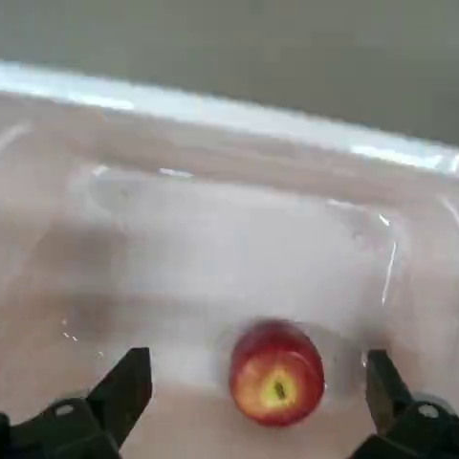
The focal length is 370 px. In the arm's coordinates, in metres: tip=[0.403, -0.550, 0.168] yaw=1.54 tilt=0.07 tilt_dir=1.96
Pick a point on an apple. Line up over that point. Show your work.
Apple: pixel (277, 384)
Going straight down, the gripper lands at: (262, 274)
Offset right in the image ≈ 0.010 m
Offset up in the image ≈ -0.066 m
Image right, in the arm's axes = (cos(yaw), sin(yaw)) = (cos(1.54), sin(1.54)) = (0.031, 1.000)
Image up, in the arm's axes = (-sin(yaw), cos(yaw)) = (-1.000, 0.031)
Move = offset right * image right + offset up * image up = 0.010 * (0.031, 1.000) + (-0.066) * (-1.000, 0.031) = (0.066, 0.008) m
Target = tip + move = (0.403, -0.550) + (0.066, 0.008) = (0.469, -0.542) m
Length of the move = sqrt(0.066^2 + 0.008^2) = 0.066 m
Lined up to begin with (within 0.02 m)? 0.066 >= 0.02, so no
